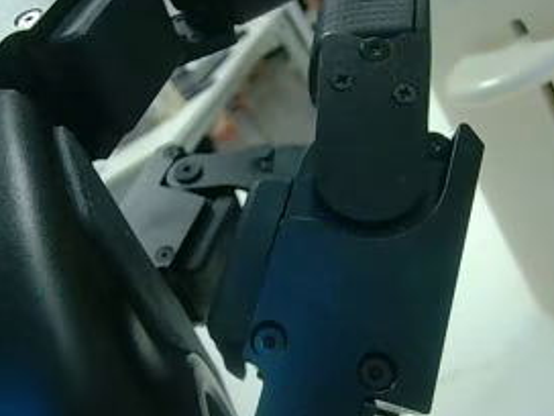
<question>Depth estimate for the spot at 390,109, please. Answer in a sentence.</question>
<answer>Looking through the camera, the spot at 390,109 is about 8.3 centimeters away.</answer>
<question>How far does the camera sit from the spot at 398,143? Answer in a sentence.</question>
<answer>As far as I can tell, the spot at 398,143 is 8.2 centimeters from the camera.</answer>
<question>Estimate depth: the spot at 412,380. Answer in a sentence.</question>
<answer>The z-distance from the camera to the spot at 412,380 is 7.7 centimeters.</answer>
<question>which one is more distant the spot at 491,45 or the spot at 328,180
Answer in a sentence.</question>
<answer>As for the spot at 491,45 and the spot at 328,180, the farther away is the spot at 491,45.</answer>
<question>Could you estimate how far the spot at 412,145 is from the camera? Answer in a sentence.</question>
<answer>The spot at 412,145 appears at a camera distance of 8.2 centimeters.</answer>
<question>What's the camera depth reading for the spot at 383,74? Answer in a sentence.</question>
<answer>Relative to the camera, the spot at 383,74 sits at a depth of 8.4 centimeters.</answer>
